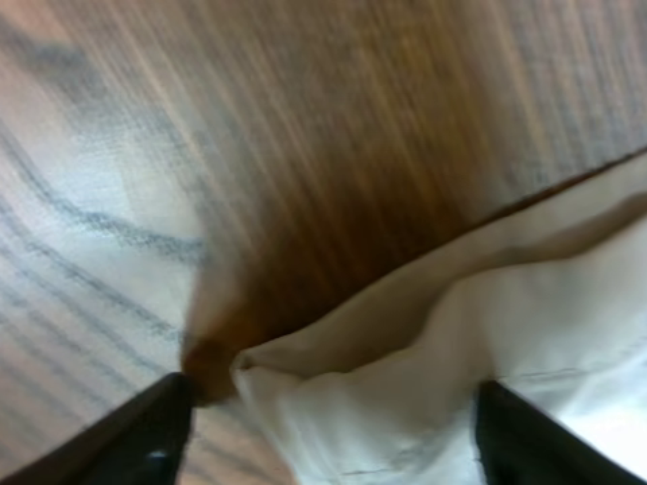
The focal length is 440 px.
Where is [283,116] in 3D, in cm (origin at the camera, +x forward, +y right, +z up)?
(7.7, -0.7, 2.2)

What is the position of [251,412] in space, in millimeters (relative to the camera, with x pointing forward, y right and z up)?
(100, -16, -39)

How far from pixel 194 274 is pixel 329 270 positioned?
27mm

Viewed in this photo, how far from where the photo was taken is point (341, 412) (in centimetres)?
9.3

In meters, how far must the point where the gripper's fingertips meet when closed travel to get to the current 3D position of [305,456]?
0.017

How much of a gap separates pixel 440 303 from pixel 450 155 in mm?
29

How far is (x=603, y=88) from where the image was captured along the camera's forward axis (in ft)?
0.234

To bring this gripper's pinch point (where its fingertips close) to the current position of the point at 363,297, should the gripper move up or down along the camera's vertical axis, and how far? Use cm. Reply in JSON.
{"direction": "up", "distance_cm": 2.3}

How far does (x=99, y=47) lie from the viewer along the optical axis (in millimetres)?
74

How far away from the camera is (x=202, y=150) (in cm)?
7.9

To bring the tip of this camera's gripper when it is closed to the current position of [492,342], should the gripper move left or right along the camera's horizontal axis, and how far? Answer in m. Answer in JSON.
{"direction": "right", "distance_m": 0.032}

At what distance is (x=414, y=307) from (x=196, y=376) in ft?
0.165

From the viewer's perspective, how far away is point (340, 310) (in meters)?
0.088

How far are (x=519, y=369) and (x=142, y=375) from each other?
82 mm

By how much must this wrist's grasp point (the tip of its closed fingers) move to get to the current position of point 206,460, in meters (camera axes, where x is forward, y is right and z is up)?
(0.011, -0.031, -0.019)

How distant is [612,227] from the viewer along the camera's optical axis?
0.080 metres

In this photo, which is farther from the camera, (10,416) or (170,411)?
(10,416)

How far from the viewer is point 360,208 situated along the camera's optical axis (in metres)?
0.082

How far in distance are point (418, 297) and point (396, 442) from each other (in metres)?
0.035

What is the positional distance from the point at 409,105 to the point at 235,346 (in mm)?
60

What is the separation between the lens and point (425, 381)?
90 mm

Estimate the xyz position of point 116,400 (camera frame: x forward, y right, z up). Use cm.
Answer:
(10.1, -4.7, -3.6)

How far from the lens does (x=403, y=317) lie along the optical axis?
3.44 inches

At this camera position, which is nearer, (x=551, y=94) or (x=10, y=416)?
(x=551, y=94)
